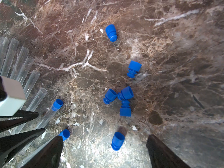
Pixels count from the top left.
Question: Sideways distance, fingertips to the loose stopper at pixel <118, 141>? No need to be exact.
Answer: right: 2 centimeters

Question: Going 0.86 centimeters along the direction the fingers point: short of the loose stopper at pixel <118, 141> still? Yes or no?
Answer: yes

Question: vertical offset of the loose stopper at pixel <118, 141> from the tool axis in the tool frame? No need to be exact.
Answer: down: 3 centimeters

